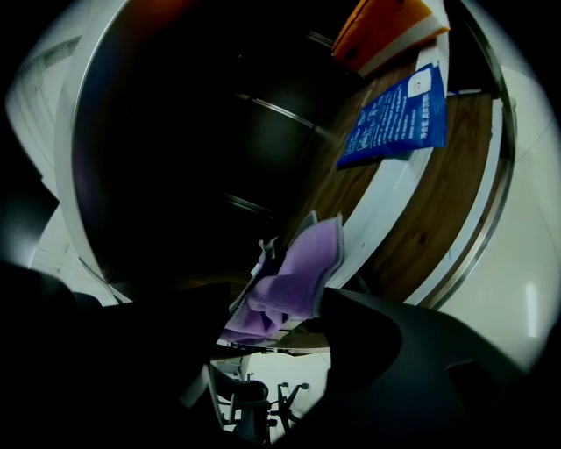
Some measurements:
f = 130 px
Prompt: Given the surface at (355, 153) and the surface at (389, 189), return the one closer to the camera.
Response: The surface at (389, 189).

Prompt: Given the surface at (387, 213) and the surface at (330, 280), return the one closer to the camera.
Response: The surface at (387, 213).

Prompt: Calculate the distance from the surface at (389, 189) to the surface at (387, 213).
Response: Roughly 1.8 cm.

